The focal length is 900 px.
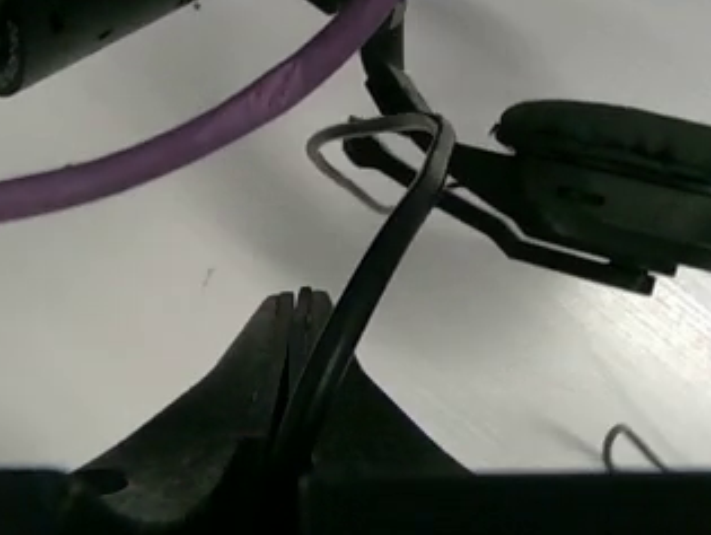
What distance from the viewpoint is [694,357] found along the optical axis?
45.0cm

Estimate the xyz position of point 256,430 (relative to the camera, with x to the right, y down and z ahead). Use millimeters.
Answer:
(-10, 16, 89)

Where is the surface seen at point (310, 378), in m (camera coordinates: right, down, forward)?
(-0.005, 0.012, 0.102)

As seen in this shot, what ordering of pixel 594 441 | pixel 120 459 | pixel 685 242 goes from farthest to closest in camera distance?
pixel 594 441, pixel 685 242, pixel 120 459

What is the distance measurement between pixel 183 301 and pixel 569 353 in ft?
0.637

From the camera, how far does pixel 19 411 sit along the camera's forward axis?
446 millimetres

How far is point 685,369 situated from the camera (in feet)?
1.475

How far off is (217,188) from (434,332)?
0.433ft

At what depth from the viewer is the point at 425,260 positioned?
453mm

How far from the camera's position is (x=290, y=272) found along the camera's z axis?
17.82 inches

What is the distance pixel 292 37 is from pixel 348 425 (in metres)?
0.399

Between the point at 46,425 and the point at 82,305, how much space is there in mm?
61

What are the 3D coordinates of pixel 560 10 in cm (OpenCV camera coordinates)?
(10.9, -13.6, 46.5)

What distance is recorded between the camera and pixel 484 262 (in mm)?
453

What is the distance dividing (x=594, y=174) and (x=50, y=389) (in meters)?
0.301

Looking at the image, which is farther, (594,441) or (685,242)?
(594,441)

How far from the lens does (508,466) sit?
44.5 centimetres

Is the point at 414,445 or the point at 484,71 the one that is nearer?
the point at 414,445

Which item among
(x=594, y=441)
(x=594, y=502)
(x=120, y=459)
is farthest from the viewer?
(x=594, y=441)

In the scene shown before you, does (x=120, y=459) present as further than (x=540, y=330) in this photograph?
No

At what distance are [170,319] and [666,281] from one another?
25.0 cm

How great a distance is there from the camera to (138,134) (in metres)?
0.457

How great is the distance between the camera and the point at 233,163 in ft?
1.500
